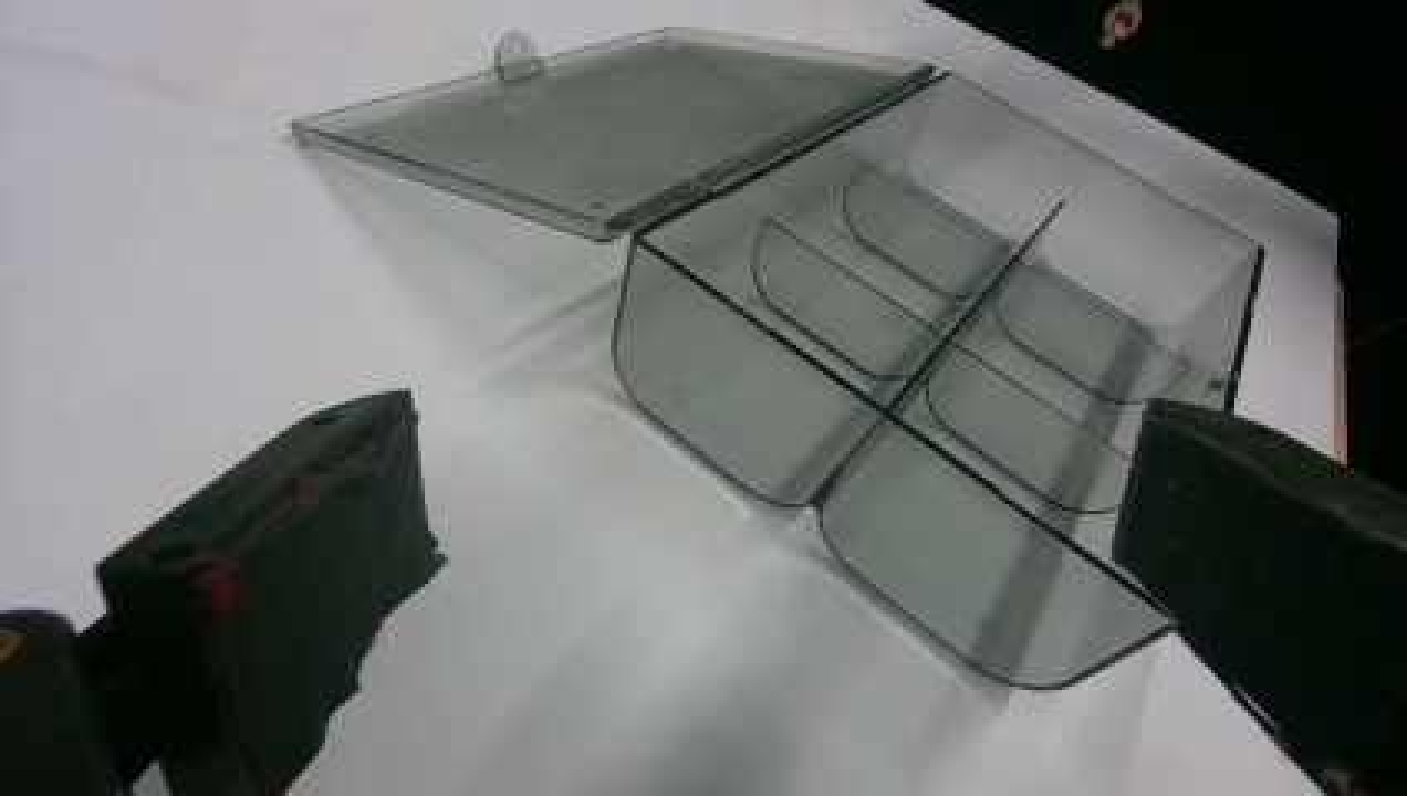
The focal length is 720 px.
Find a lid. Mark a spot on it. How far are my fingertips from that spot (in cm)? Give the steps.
Where the fingertips would meet: at (765, 446), depth ≈ 11.4 cm
Lid: at (618, 101), depth ≈ 27.1 cm
Forward = object depth - fingertip depth = 27.1 - 11.4 = 15.7 cm
Right of the fingertips ≈ -4.2 cm
Down from the fingertips ≈ -12.0 cm
Straight-line distance = √(forward² + right² + down²) = √(15.7² + (-4.2)² + (-12.0)²) = 20.2 cm
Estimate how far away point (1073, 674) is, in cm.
13.6
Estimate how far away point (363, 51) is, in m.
0.26
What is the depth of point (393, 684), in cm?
12.2
